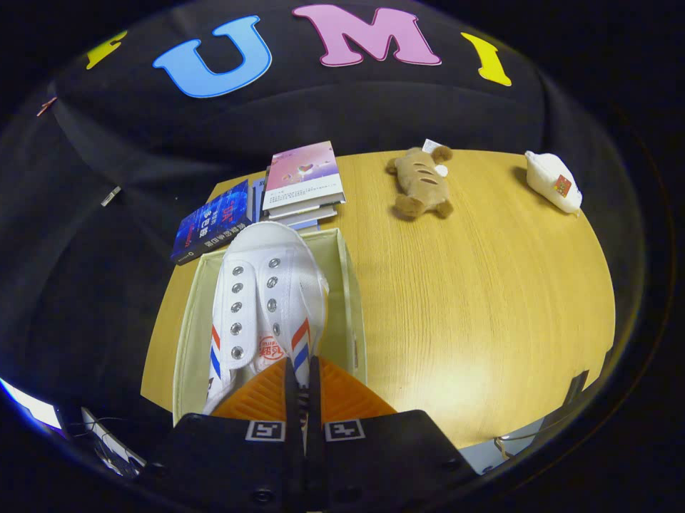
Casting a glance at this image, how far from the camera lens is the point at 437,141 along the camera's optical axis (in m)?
0.646

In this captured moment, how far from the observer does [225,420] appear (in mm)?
57

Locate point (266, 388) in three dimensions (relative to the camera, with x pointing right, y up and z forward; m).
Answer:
(-0.035, -0.075, 0.094)

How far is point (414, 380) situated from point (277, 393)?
267 mm

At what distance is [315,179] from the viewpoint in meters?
0.438

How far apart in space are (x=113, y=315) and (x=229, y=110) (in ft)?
2.986

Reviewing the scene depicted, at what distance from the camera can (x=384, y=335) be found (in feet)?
1.094

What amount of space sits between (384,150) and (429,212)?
373 mm

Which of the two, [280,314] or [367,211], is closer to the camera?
[280,314]

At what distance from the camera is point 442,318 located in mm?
332

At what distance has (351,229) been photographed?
47.0 centimetres

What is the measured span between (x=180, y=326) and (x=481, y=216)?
2.304ft

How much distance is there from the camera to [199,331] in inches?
8.57

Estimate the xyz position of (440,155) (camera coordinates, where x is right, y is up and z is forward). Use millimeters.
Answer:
(245, 275, 480)

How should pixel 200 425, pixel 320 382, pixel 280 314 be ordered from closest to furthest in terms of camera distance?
pixel 200 425 < pixel 320 382 < pixel 280 314

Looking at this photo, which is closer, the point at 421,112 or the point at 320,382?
the point at 320,382

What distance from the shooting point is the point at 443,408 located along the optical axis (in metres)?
0.243

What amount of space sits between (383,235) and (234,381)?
0.389m

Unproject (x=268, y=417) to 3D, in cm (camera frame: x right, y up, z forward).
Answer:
(-2.7, -7.6, 7.1)

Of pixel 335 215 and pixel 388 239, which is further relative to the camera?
pixel 335 215

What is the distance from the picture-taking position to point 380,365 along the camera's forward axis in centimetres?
30.6

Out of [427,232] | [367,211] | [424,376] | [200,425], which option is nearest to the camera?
[200,425]

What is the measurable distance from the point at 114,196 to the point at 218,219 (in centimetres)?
61.7
